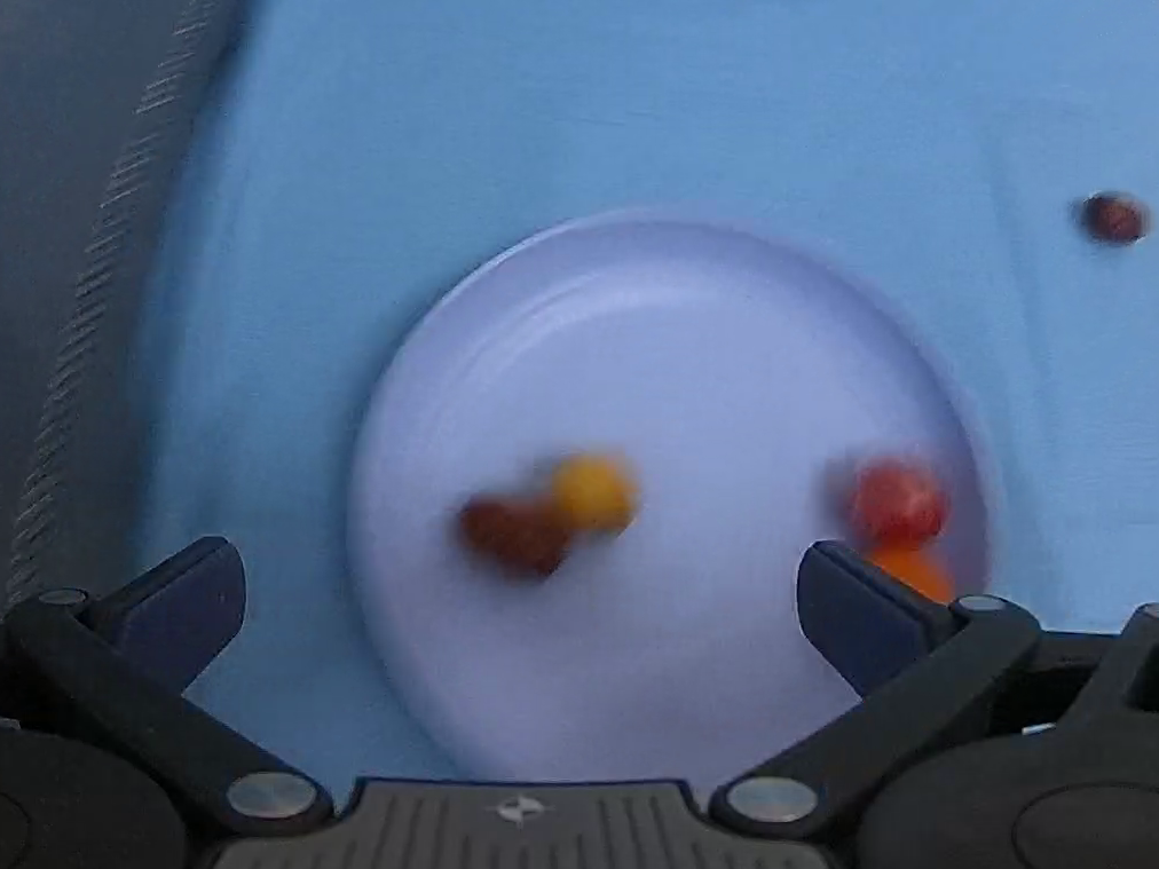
With respect to the yellow fruit @ 593,494, does the pale lilac plate @ 668,310 appear down or up in the frame?
up
If the robot picked up the red fruit @ 897,502, which horizontal direction would it need to carry it to reach the yellow fruit @ 593,494?
left
In the wrist camera image, does the red fruit @ 897,502 need to be moved right or left to be at the pale lilac plate @ 668,310?
left
The red fruit @ 897,502 is the target. Which way does the dark red date @ 513,536 have to move in the image to reach it, right or left?
right
